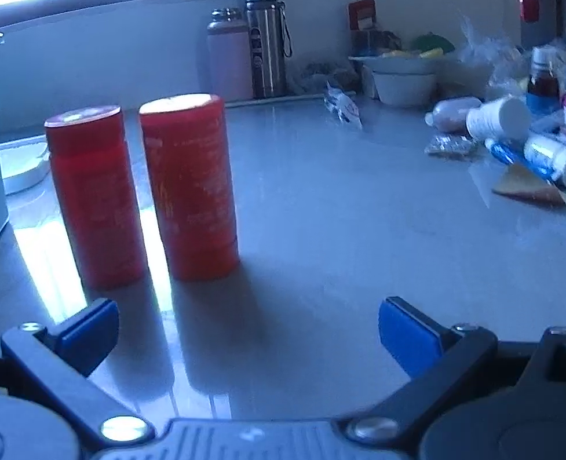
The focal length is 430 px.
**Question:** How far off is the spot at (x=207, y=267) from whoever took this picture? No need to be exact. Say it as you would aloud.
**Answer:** Twenty-six centimetres

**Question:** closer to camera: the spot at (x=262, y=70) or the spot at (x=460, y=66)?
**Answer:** The spot at (x=460, y=66)

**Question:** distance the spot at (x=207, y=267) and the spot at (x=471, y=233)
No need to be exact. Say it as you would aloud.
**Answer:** Nineteen centimetres

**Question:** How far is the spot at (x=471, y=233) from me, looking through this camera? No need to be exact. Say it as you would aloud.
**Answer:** Thirty centimetres

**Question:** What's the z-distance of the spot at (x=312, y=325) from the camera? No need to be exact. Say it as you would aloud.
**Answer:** Twenty-two centimetres

